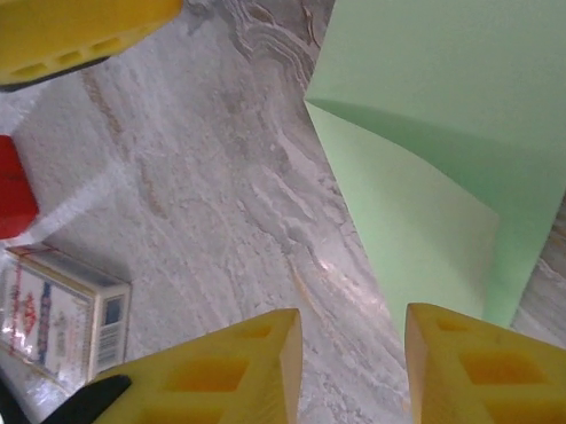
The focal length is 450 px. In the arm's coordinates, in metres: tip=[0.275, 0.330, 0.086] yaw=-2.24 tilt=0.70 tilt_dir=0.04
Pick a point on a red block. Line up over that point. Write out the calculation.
Red block: at (5, 187)
Where the gripper would land: (448, 272)
Error right in the picture ≈ -0.261 m
Error up in the picture ≈ 0.033 m
Picture right, in the arm's axes = (cos(yaw), sin(yaw)) = (cos(-2.24), sin(-2.24)) = (-0.620, -0.784)
Picture up, in the arm's axes = (-sin(yaw), cos(yaw)) = (0.784, -0.620)
Move = error right × picture right + error up × picture up = -0.261 × (-0.620, -0.784) + 0.033 × (0.784, -0.620) = (0.188, 0.184) m
Target = tip + move = (0.275, 0.330) + (0.188, 0.184) = (0.463, 0.514) m
Distance to move = √(0.188² + 0.184²) = 0.263 m
Lined up before moving (within 0.02 m)? 0.263 ≥ 0.02, so no
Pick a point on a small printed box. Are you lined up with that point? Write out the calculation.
Small printed box: at (62, 319)
Where the gripper would land: (448, 272)
Error right in the picture ≈ -0.197 m
Error up in the picture ≈ -0.035 m
Picture right, in the arm's axes = (cos(yaw), sin(yaw)) = (cos(-2.24), sin(-2.24)) = (-0.620, -0.784)
Picture up, in the arm's axes = (-sin(yaw), cos(yaw)) = (0.784, -0.620)
Move = error right × picture right + error up × picture up = -0.197 × (-0.620, -0.784) + (-0.035) × (0.784, -0.620) = (0.095, 0.176) m
Target = tip + move = (0.275, 0.330) + (0.095, 0.176) = (0.370, 0.506) m
Distance to move = √(0.095² + 0.176²) = 0.200 m
Lined up (within 0.02 m)? 0.200 ≥ 0.02, so no
